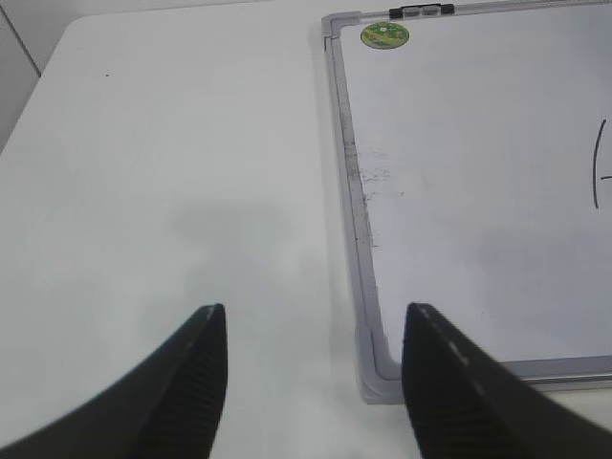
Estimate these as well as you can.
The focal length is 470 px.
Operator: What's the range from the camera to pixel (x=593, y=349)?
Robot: 31.0cm.
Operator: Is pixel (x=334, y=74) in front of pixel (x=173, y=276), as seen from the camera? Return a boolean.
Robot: False
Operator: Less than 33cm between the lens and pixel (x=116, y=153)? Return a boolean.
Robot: False
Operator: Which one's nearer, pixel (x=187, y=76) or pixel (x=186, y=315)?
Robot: Pixel (x=186, y=315).
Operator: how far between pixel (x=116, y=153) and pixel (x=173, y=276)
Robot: 16.4cm.
